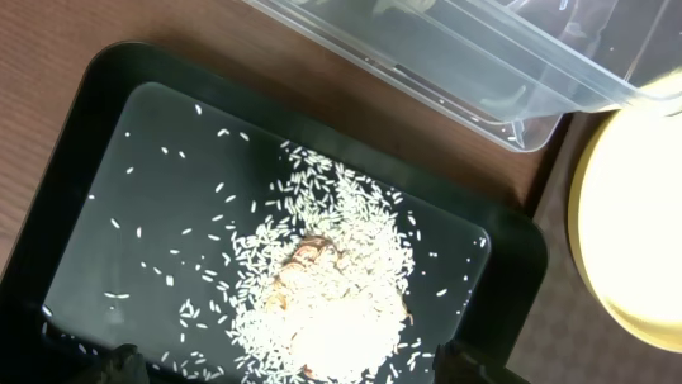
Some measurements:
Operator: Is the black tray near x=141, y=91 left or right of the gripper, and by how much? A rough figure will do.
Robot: Probably 8 cm left.
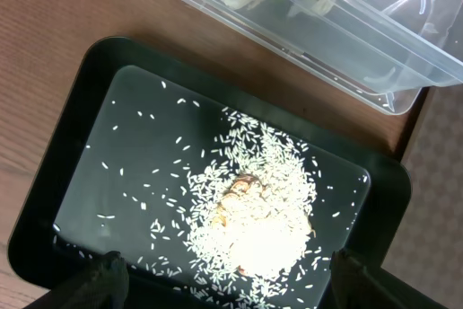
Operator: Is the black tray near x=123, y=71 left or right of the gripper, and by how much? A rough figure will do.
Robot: Probably 8 cm left.
